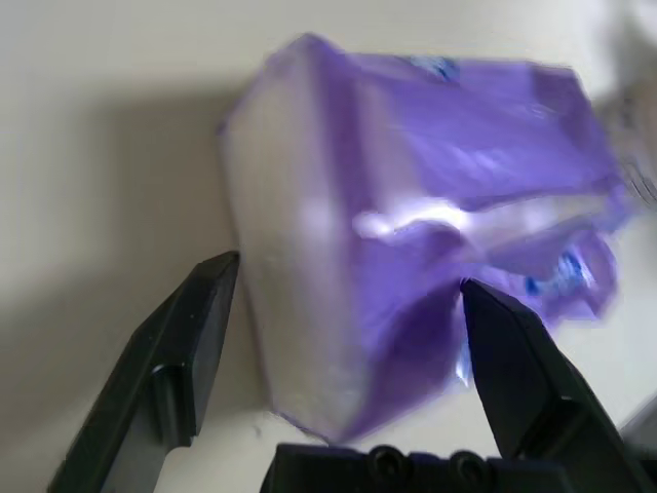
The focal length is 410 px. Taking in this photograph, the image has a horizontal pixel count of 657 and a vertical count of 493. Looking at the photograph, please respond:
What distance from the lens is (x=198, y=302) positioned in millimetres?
81

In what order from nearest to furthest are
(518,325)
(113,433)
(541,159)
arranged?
(113,433) → (518,325) → (541,159)

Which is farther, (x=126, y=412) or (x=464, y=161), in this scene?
(x=464, y=161)

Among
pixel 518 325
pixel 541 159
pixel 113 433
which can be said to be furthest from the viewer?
pixel 541 159

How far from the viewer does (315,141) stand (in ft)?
0.299

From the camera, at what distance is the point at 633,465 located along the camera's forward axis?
0.063 m

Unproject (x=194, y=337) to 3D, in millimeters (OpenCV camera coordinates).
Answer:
(-25, 16, 74)

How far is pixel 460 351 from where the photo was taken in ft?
0.345

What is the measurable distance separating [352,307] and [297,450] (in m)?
0.033

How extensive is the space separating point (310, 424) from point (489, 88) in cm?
11.5

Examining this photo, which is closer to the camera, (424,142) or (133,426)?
(133,426)

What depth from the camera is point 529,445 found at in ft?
0.255

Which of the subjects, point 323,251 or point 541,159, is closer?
point 323,251

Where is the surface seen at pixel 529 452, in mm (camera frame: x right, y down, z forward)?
(39, 40, 78)

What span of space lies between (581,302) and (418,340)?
80 mm

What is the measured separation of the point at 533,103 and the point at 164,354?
0.139 meters

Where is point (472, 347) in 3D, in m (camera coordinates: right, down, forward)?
(0.036, 0.025, 0.101)

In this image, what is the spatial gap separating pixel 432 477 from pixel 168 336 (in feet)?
0.165

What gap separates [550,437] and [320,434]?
0.165 feet

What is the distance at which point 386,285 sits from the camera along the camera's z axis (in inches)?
3.61

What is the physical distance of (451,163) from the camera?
0.344 feet

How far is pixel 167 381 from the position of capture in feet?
0.228

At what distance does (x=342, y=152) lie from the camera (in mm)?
90
